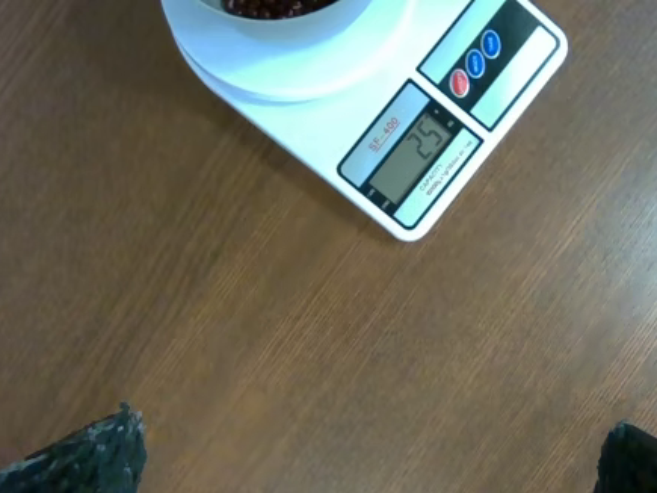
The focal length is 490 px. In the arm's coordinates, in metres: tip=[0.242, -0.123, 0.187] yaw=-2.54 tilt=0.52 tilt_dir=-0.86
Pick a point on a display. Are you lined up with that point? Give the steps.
Display: at (428, 136)
Going straight down, the gripper lands at: (397, 351)
Offset right in the picture ~ 0.017 m
Offset up in the picture ~ 0.124 m
Picture right, in the arm's axes = (cos(yaw), sin(yaw)) = (cos(-2.54), sin(-2.54)) = (-0.824, -0.566)
Picture up, in the arm's axes = (-sin(yaw), cos(yaw)) = (0.566, -0.824)
Move = offset right * picture right + offset up * picture up = 0.017 * (-0.824, -0.566) + 0.124 * (0.566, -0.824) = (0.056, -0.112) m
Goal = tip + move = (0.242, -0.123) + (0.056, -0.112) = (0.298, -0.235) m
Length of the move = sqrt(0.056**2 + (-0.112)**2) = 0.125 m
Lined up (within 0.02 m)? 0.125 >= 0.02, so no
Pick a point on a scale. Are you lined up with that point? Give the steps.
Scale: at (390, 99)
Going straight down, the gripper lands at: (397, 351)
Offset right in the picture ~ -0.004 m
Offset up in the picture ~ 0.144 m
Picture right, in the arm's axes = (cos(yaw), sin(yaw)) = (cos(-2.54), sin(-2.54)) = (-0.824, -0.566)
Picture up, in the arm's axes = (-sin(yaw), cos(yaw)) = (0.566, -0.824)
Move = offset right * picture right + offset up * picture up = -0.004 * (-0.824, -0.566) + 0.144 * (0.566, -0.824) = (0.085, -0.116) m
Goal = tip + move = (0.242, -0.123) + (0.085, -0.116) = (0.327, -0.239) m
Length of the move = sqrt(0.085**2 + (-0.116)**2) = 0.144 m
Lined up (within 0.02 m)? 0.144 >= 0.02, so no
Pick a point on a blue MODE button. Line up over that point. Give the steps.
Blue MODE button: at (491, 44)
Going straight down, the gripper lands at: (397, 351)
Offset right in the picture ~ 0.053 m
Offset up in the picture ~ 0.177 m
Picture right, in the arm's axes = (cos(yaw), sin(yaw)) = (cos(-2.54), sin(-2.54)) = (-0.824, -0.566)
Picture up, in the arm's axes = (-sin(yaw), cos(yaw)) = (0.566, -0.824)
Move = offset right * picture right + offset up * picture up = 0.053 * (-0.824, -0.566) + 0.177 * (0.566, -0.824) = (0.057, -0.176) m
Goal = tip + move = (0.242, -0.123) + (0.057, -0.176) = (0.299, -0.299) m
Length of the move = sqrt(0.057**2 + (-0.176)**2) = 0.185 m
Lined up before moving (within 0.02 m)? 0.185 >= 0.02, so no
